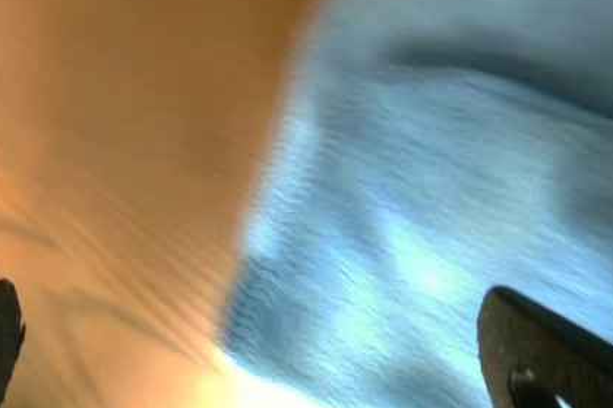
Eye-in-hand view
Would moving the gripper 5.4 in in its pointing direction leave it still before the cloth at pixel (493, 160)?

no

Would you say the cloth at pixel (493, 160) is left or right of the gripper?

right

